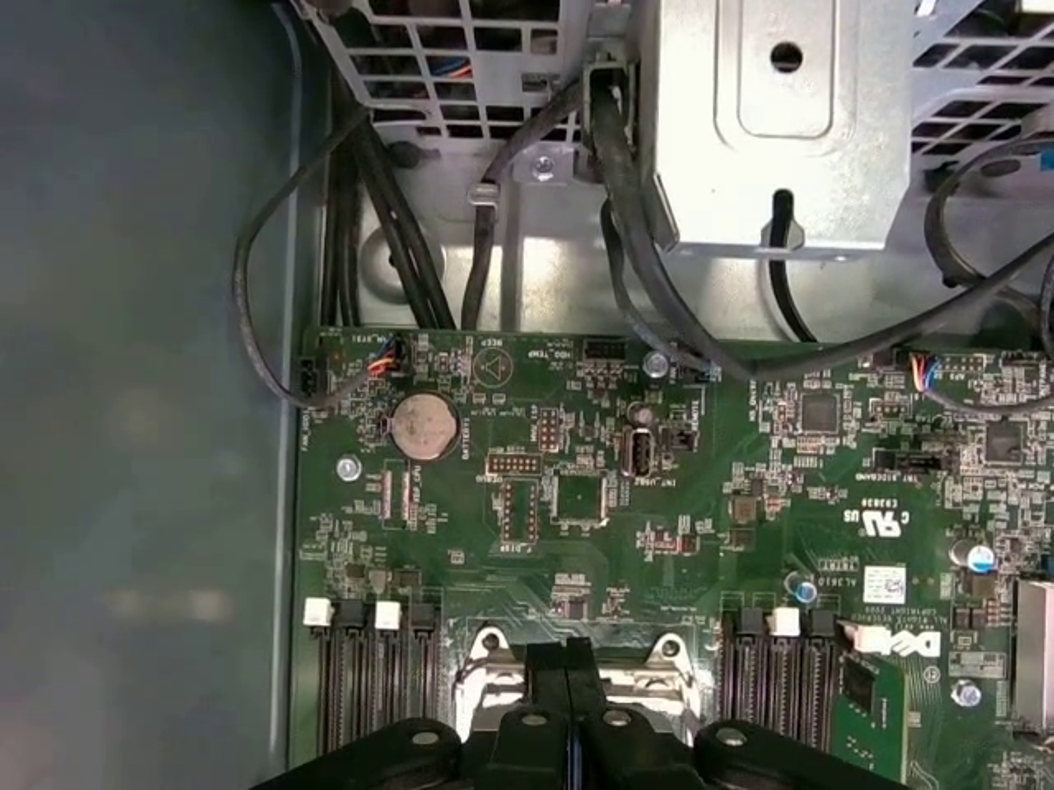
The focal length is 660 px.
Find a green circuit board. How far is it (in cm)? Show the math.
Position in the image: (536, 489)
Opposite edges: (295, 544), (1020, 573)
Size in pixels = √((1020 - 295)² + (573 - 544)²) = 726 px
Physical size ≈ 22.7 cm
Distance from the camera = focal length × physical size / size in pixels = 660 × 22.7 / 726 = 20.6 cm
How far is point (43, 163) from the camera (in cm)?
9.9
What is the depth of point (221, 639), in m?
0.16
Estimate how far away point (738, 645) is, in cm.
19.0
